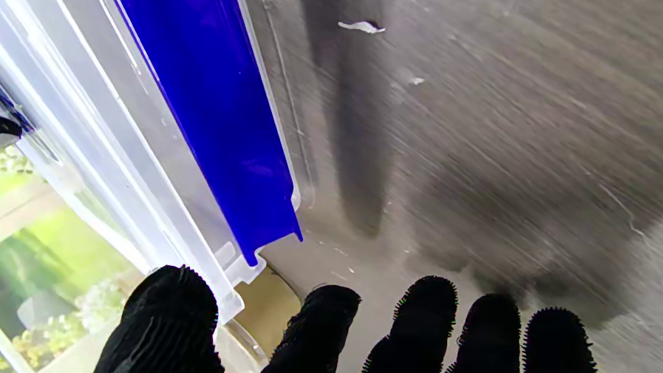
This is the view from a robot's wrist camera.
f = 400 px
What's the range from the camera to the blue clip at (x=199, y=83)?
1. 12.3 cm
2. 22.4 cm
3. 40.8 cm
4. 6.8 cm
1. 12.3 cm
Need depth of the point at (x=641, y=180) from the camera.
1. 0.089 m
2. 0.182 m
1. 0.089 m
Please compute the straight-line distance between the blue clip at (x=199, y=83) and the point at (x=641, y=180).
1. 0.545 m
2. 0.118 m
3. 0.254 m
2. 0.118 m
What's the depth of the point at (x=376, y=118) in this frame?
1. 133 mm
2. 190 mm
1. 133 mm
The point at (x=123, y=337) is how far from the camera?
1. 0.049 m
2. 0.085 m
2. 0.085 m
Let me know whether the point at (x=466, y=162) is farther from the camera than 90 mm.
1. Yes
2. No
1. Yes
